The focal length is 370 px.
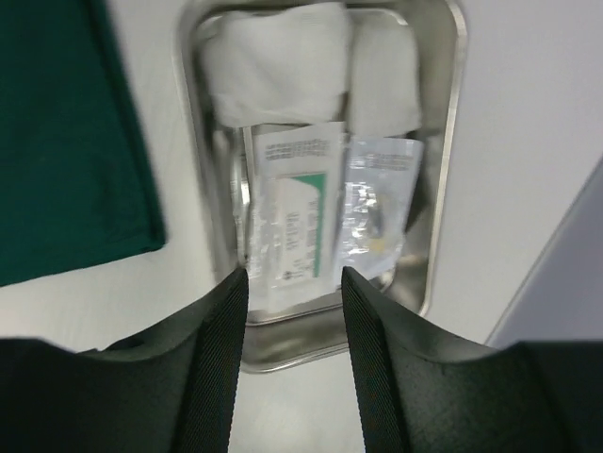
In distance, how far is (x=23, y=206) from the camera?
0.687ft

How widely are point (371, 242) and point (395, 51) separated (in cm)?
12.9

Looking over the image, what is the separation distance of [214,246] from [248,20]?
141 mm

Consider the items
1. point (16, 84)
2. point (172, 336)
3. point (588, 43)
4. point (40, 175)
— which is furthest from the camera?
point (588, 43)

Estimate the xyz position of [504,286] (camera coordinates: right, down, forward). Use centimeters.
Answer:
(21.7, 6.4, 38.0)

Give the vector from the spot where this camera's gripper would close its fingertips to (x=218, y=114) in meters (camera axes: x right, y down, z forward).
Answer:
(-0.044, -0.083, 0.057)

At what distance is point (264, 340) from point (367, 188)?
0.14 m

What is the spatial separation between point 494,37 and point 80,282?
0.33 m

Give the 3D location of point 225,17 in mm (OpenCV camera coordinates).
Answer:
(-38, -110, 193)

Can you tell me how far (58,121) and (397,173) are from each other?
0.21 metres

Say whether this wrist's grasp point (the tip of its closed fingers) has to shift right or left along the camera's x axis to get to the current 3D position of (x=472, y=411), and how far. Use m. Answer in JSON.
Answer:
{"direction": "right", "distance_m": 0.023}

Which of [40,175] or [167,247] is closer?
[40,175]

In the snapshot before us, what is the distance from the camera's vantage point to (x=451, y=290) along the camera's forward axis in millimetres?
357

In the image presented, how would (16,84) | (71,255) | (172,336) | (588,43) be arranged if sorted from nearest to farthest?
(172,336), (16,84), (71,255), (588,43)

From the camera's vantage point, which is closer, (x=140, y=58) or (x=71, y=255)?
(x=140, y=58)

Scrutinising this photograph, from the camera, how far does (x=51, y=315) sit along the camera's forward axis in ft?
0.80

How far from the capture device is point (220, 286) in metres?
0.12

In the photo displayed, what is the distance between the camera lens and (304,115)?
0.718ft

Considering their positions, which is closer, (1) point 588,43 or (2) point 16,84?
(2) point 16,84

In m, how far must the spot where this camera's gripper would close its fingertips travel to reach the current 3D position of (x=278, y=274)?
0.11

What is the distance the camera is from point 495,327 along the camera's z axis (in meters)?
0.41

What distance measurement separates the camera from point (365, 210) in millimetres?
262

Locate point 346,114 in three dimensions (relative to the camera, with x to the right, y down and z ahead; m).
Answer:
(0.031, -0.070, 0.232)

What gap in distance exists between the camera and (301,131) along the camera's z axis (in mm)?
224

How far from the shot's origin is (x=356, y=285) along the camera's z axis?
0.391 ft

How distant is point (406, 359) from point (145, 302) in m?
0.24

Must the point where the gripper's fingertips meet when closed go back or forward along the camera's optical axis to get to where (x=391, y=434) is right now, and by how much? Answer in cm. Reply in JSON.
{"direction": "back", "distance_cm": 7.7}
